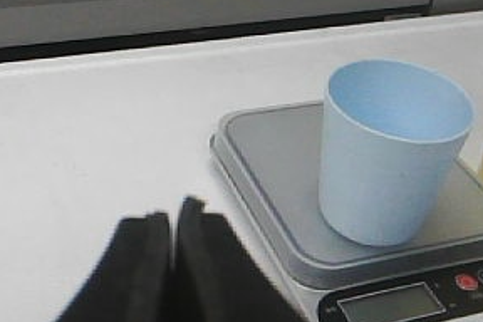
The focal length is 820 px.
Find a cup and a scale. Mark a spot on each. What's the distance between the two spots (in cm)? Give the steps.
Cup: at (398, 116), depth ≈ 46.5 cm
Scale: at (455, 301), depth ≈ 44.7 cm
Offset in the image plane ≈ 10.2 cm
Depth offset = 46.5 - 44.7 = 1.8 cm
Straight-line distance = √(offset in the image plane² + depth offset²) = √(10.2² + 1.8²) = 10.4 cm
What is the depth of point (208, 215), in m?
0.123
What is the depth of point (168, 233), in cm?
12.2
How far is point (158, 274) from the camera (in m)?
0.105
